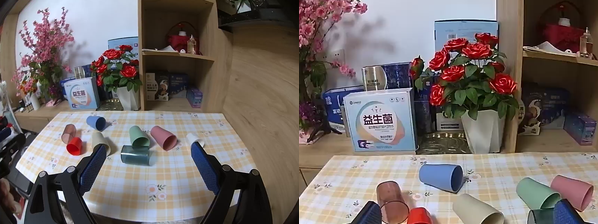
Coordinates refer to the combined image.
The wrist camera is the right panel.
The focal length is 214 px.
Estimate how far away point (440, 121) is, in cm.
96.4
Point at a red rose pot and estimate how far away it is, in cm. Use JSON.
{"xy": [483, 132], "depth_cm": 71.7}
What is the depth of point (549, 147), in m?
0.835
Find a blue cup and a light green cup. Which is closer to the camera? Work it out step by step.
Blue cup: at (441, 177), depth: about 52.7 cm
Light green cup: at (537, 193), depth: about 45.4 cm
Comparison: 45.4 < 52.7
Answer: light green cup
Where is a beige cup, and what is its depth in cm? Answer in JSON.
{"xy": [480, 217], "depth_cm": 38.6}
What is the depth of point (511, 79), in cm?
58.6
